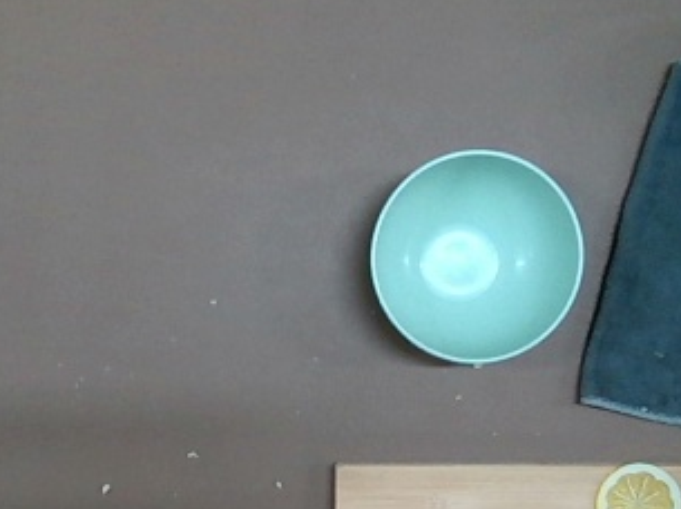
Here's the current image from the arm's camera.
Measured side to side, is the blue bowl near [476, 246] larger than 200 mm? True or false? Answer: False
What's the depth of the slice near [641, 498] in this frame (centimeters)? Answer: ~58.5 cm
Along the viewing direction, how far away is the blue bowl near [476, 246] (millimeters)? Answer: ~575 mm
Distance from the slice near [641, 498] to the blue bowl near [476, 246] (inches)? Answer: ~8.1 in
